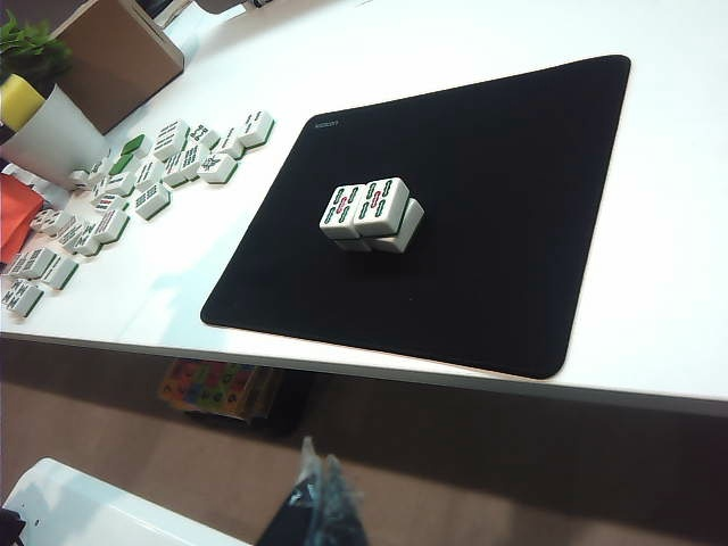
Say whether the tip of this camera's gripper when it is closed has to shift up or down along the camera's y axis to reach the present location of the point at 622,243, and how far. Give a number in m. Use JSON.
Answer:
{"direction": "up", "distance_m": 0.055}

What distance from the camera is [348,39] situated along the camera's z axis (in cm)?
71.6

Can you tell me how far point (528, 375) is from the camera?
31.8cm

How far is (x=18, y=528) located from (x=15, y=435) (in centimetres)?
191.4

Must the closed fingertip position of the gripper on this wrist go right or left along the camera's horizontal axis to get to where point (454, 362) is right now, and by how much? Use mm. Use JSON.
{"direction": "right", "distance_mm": 66}

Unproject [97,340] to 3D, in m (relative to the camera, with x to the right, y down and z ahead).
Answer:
(-0.325, 0.082, 0.618)

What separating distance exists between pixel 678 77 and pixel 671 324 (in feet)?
0.673

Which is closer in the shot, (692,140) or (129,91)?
(692,140)

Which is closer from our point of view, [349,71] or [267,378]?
[349,71]

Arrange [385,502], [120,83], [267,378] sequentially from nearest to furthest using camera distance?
1. [120,83]
2. [385,502]
3. [267,378]

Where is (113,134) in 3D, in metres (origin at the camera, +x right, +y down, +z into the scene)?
(-0.513, -0.272, 1.036)

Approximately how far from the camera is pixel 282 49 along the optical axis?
820mm

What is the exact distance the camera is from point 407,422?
1.211m

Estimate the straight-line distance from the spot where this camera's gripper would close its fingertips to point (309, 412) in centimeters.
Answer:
133.1

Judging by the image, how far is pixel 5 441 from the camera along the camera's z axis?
6.672 ft

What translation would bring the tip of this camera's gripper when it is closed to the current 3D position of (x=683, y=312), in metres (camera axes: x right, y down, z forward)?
(0.185, -0.014, 0.197)

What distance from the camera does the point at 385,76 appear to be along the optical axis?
61.0 centimetres

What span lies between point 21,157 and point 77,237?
245 mm

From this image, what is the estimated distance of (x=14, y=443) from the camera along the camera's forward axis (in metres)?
1.993

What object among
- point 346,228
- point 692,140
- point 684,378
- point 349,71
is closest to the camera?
point 684,378

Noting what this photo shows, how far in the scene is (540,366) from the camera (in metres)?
0.316

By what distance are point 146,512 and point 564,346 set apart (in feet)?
1.149

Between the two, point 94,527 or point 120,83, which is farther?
point 120,83

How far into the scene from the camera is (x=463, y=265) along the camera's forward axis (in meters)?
0.388

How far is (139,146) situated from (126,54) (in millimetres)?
237

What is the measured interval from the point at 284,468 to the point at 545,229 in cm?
110.2

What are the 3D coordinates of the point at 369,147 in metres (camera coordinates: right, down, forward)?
(-0.002, -0.130, 0.542)
